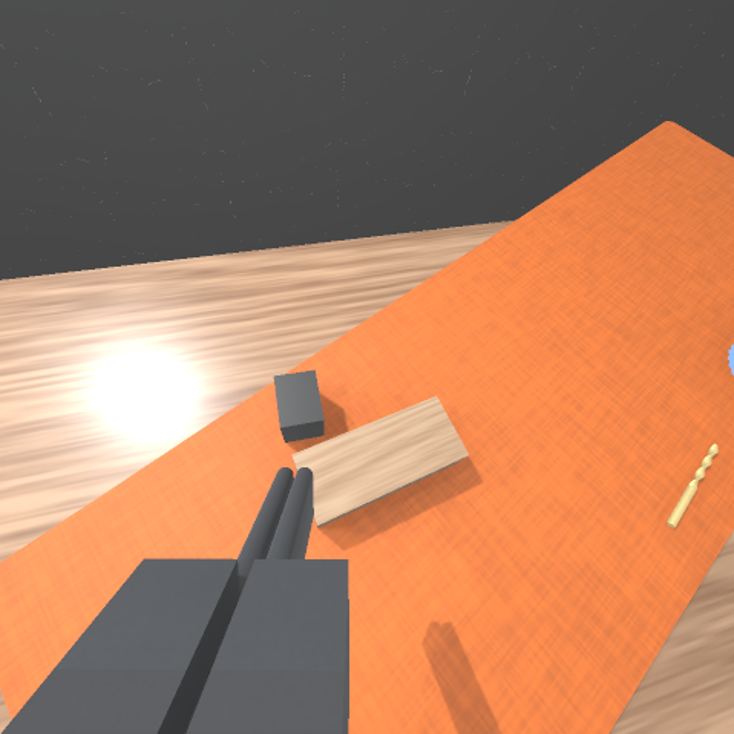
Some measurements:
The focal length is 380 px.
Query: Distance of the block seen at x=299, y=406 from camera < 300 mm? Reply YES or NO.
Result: YES
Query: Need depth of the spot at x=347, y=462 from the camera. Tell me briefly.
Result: About 192 mm from the camera.
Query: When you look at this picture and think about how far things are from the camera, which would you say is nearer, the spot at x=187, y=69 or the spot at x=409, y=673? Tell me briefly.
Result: The spot at x=409, y=673.
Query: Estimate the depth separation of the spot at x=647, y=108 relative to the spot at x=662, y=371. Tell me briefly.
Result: The spot at x=647, y=108 is 336 mm farther back.
